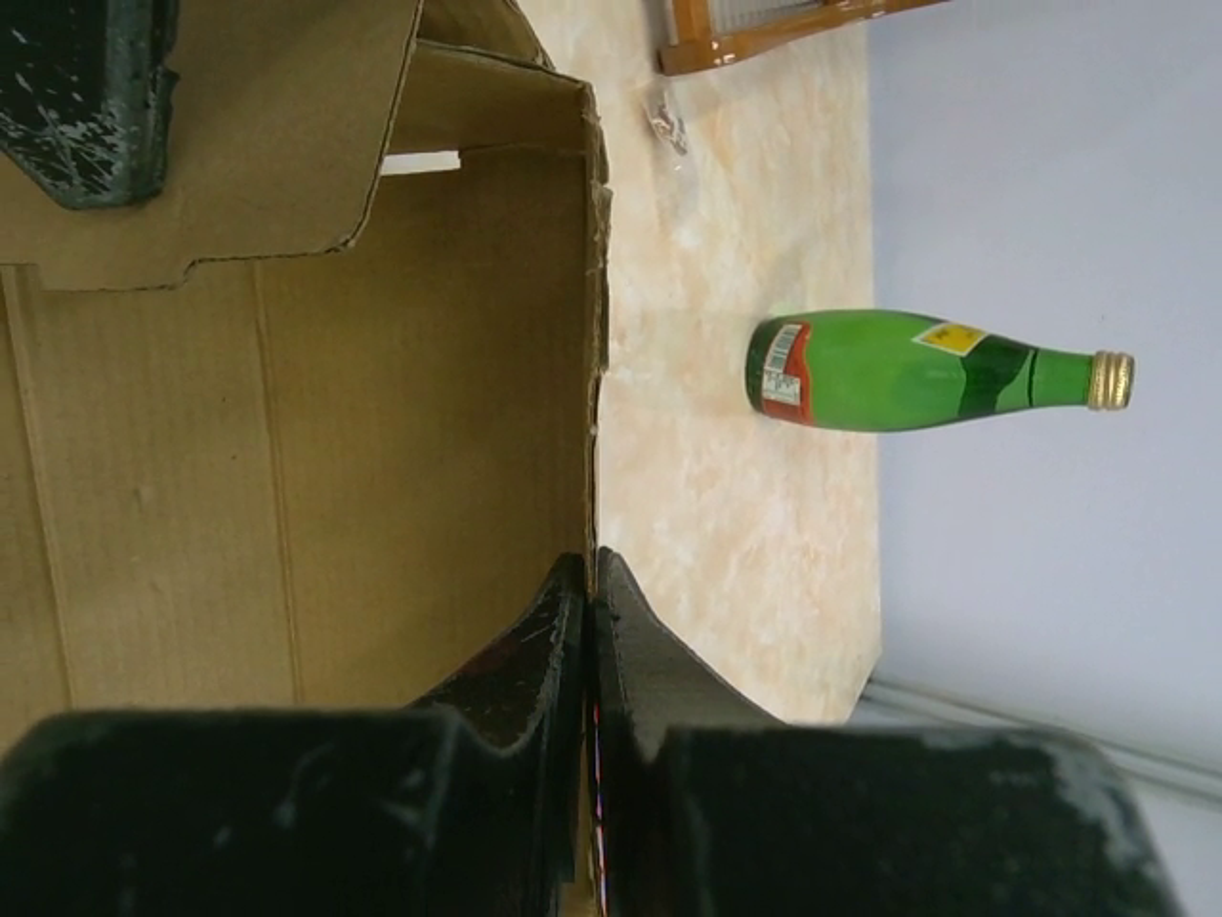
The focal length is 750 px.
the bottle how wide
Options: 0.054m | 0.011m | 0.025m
0.054m
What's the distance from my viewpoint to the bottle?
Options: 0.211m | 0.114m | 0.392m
0.392m
